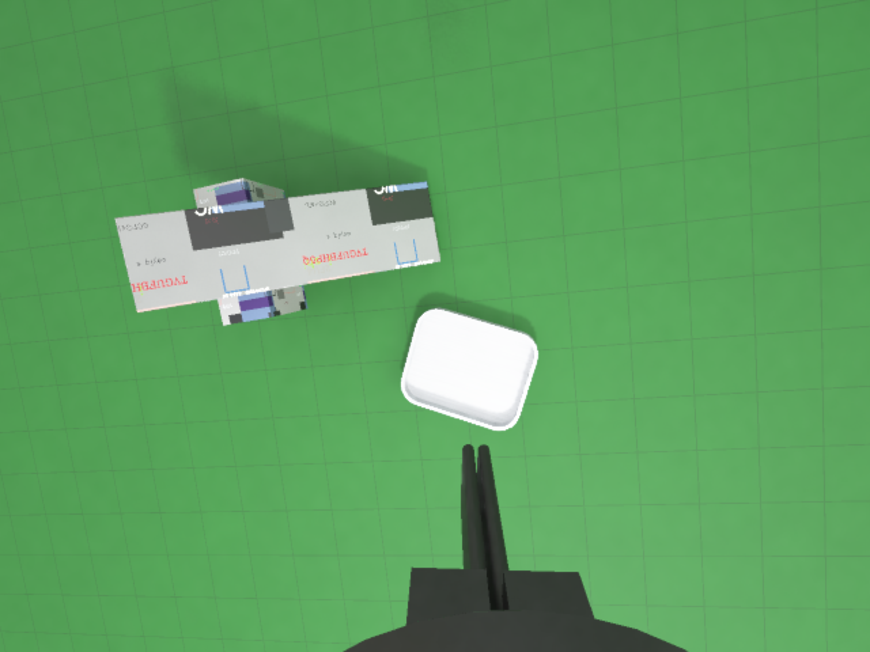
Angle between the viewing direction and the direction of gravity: 12°
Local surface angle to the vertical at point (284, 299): 0°
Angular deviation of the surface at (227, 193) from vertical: 90°
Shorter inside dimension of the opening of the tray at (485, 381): 0.060 m
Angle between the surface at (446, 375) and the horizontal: 0°
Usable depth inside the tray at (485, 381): 0.008 m
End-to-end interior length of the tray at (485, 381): 0.074 m
